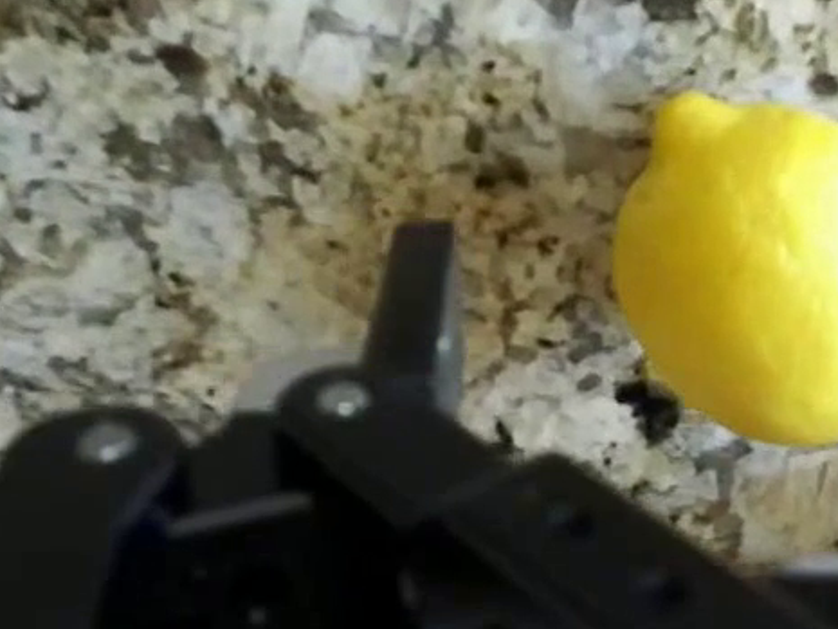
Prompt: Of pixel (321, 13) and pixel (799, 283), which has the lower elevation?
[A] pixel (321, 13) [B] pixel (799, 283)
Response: A

